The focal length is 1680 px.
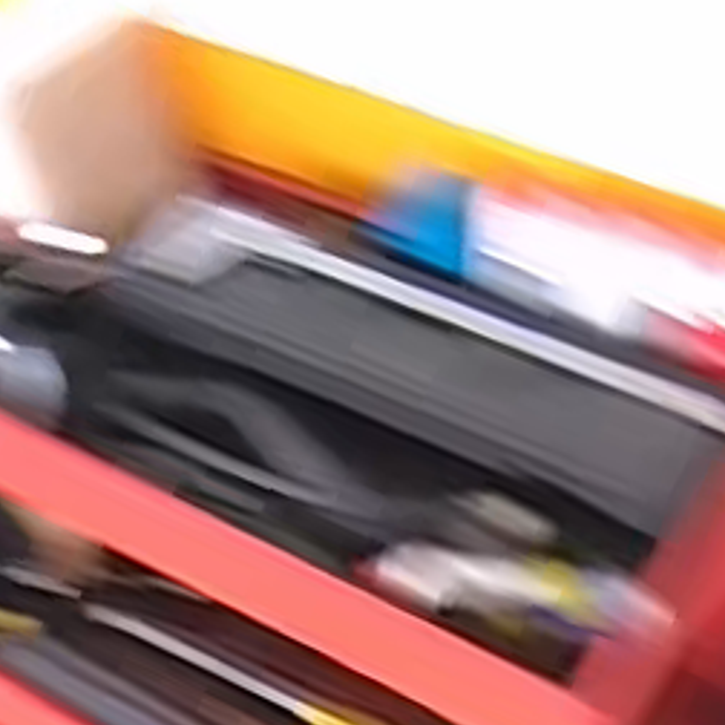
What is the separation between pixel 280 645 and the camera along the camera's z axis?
1358 millimetres

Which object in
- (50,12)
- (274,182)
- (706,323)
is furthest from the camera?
(50,12)

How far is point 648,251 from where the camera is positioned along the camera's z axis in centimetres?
116.7

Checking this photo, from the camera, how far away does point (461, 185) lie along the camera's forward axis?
1.201 metres

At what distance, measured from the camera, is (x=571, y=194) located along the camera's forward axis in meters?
1.185

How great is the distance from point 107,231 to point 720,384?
1.550 feet

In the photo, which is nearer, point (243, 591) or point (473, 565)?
point (473, 565)

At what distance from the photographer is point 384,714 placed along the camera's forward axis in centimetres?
131.2

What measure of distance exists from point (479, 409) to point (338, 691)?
31.9 centimetres

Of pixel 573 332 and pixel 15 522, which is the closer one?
pixel 573 332

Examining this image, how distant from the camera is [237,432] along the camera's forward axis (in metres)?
1.171

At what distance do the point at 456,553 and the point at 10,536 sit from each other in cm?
47.9

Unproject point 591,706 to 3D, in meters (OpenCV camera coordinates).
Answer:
(0.138, 0.207, 1.014)

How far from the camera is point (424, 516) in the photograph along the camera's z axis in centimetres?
107.8

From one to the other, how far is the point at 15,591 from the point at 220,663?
184 mm

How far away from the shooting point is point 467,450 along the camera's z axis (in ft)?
3.702

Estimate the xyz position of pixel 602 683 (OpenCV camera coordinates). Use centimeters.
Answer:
(14.3, 19.1, 100.6)

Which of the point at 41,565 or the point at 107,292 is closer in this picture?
the point at 107,292

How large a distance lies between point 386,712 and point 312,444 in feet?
0.903

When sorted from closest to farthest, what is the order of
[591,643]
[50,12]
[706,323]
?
1. [591,643]
2. [706,323]
3. [50,12]

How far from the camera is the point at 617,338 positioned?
1.170 meters

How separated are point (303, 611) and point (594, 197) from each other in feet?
1.329

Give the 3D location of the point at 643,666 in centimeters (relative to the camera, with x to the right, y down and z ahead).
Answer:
(16.6, 18.1, 100.6)
